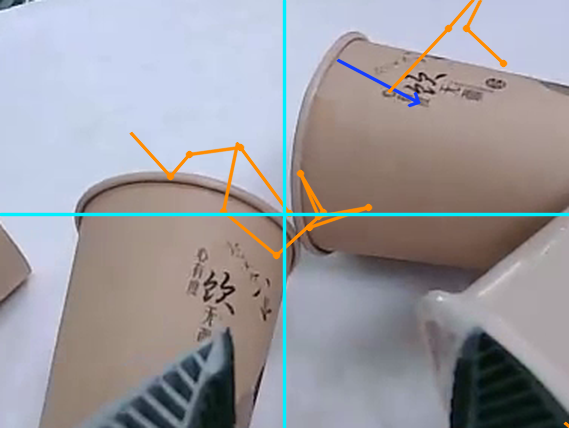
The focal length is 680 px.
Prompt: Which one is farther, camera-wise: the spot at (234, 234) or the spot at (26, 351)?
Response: The spot at (26, 351)

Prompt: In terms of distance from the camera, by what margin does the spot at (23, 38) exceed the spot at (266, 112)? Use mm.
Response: 160mm

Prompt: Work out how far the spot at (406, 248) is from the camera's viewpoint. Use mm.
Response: 209mm

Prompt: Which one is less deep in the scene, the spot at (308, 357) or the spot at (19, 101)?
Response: The spot at (308, 357)

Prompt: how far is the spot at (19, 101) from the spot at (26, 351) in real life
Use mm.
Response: 216mm

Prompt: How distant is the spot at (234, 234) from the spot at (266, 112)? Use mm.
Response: 167mm

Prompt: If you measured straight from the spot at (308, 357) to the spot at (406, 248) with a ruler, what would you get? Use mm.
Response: 53mm

